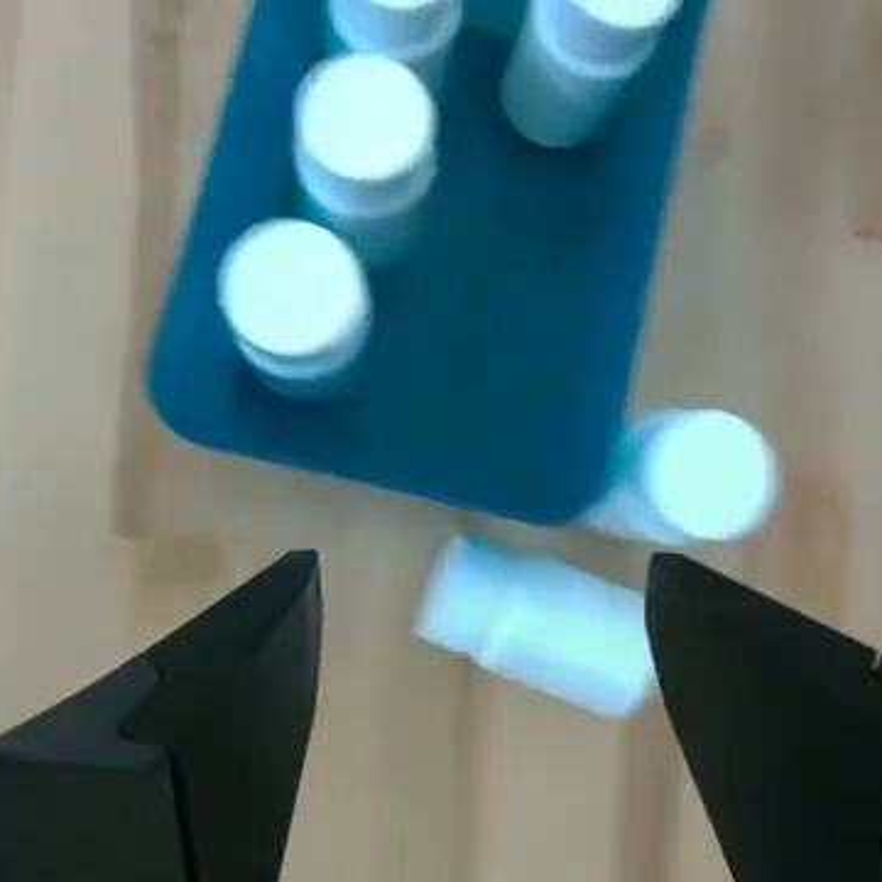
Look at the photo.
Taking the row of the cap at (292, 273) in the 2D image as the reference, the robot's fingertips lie below it.
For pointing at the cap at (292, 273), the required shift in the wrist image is up.
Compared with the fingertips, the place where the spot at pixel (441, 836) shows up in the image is lower.
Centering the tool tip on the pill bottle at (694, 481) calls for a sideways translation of 6 cm right.
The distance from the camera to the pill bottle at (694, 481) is 21 cm.
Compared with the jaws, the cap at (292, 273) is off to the left.
